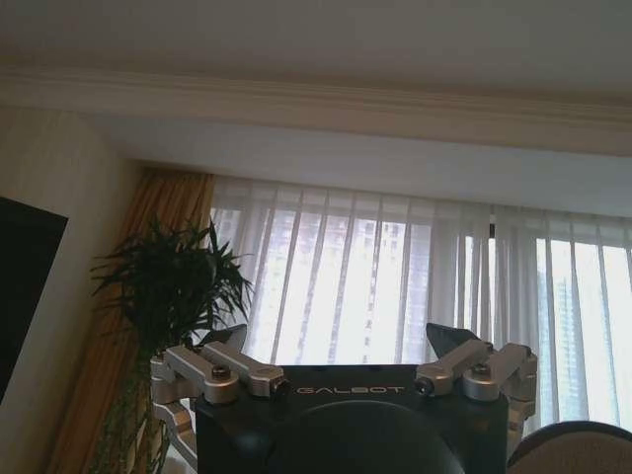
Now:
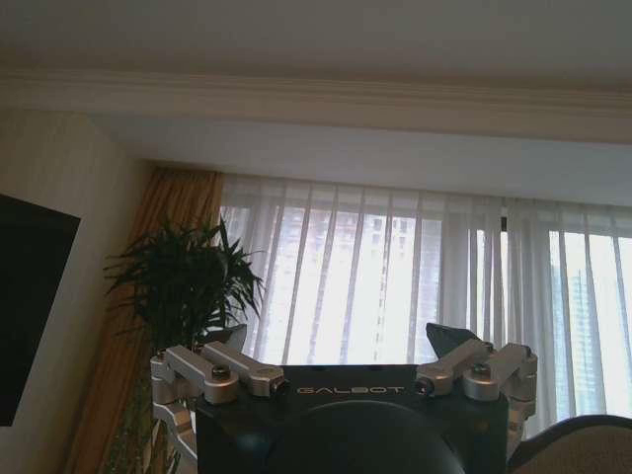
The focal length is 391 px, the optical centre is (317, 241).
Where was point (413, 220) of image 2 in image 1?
[403, 225]
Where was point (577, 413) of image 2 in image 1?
[560, 418]
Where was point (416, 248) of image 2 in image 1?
[405, 252]
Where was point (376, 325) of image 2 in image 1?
[365, 328]
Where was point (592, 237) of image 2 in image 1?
[577, 245]
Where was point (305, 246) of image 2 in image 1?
[295, 248]
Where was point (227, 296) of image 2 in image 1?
[215, 299]
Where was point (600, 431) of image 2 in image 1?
[582, 436]
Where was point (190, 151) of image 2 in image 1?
[181, 152]
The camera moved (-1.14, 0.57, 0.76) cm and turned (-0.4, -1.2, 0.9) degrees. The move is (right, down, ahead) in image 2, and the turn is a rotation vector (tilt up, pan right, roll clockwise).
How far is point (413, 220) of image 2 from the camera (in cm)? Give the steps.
In image 1: (403, 225)
Lens distortion: small
Corrected for the turn = (403, 225) rotated by (0.4, 1.2, -0.9) degrees = (411, 221)
Shift in x = 411 - 413 = -2 px, too small to triangulate
Estimated depth ≈ 265.9 cm
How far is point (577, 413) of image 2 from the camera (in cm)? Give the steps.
In image 1: (560, 418)
Lens distortion: small
Corrected for the turn = (560, 418) rotated by (0.4, 1.2, -0.9) degrees = (573, 413)
Shift in x = 573 - 577 = -4 px, too small to triangulate
Estimated depth ≈ 221.0 cm
